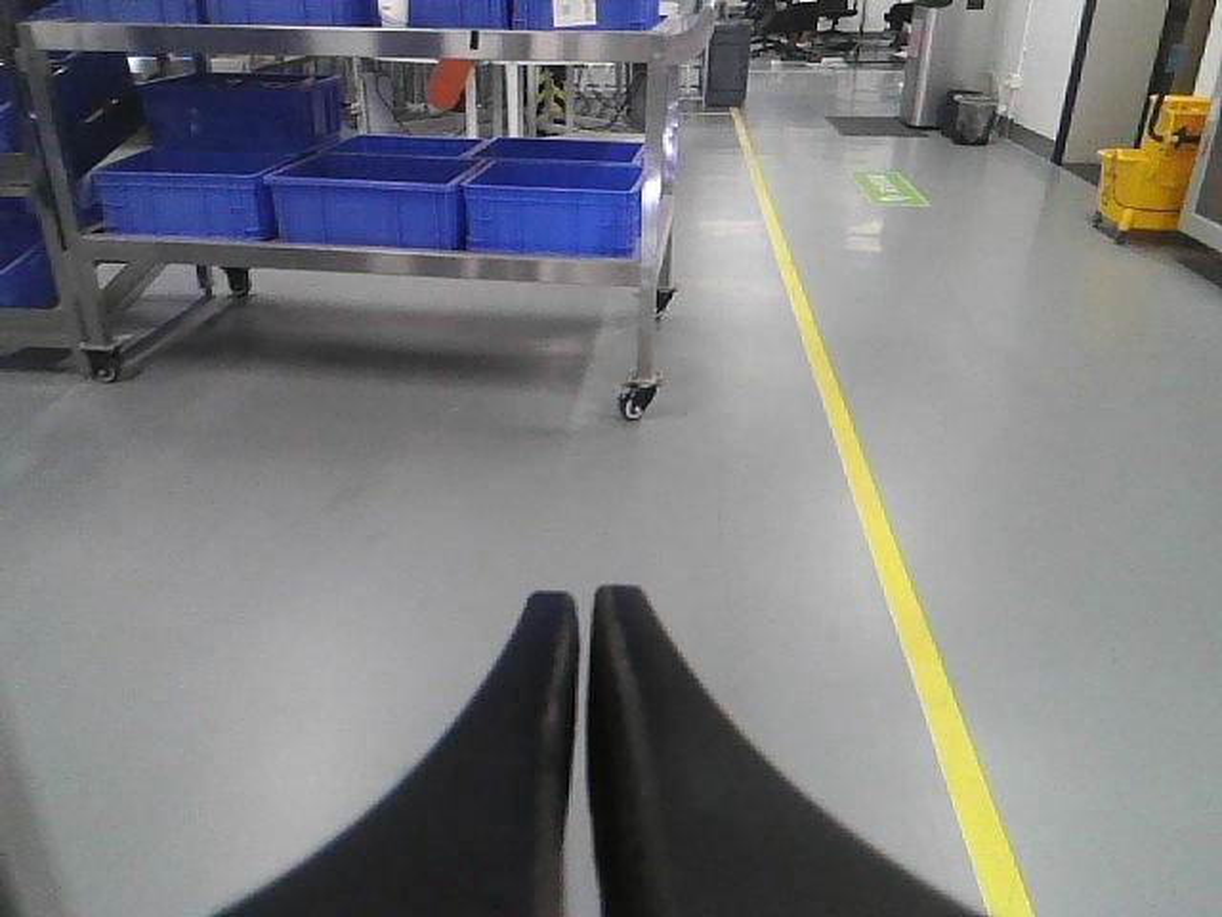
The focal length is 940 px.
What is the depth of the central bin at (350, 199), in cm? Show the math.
Actual span ≈ 43.7 cm
Edge pixels: (273, 196), (462, 204)
Apparent span = √((462 - 273)² + (204 - 196)²) = 189 px
Distance = focal length · actual span / apparent span = 940 · 43.7 / 189 = 217.3 cm
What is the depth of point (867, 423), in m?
2.26
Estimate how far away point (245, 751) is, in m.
1.28
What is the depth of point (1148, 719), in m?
1.36
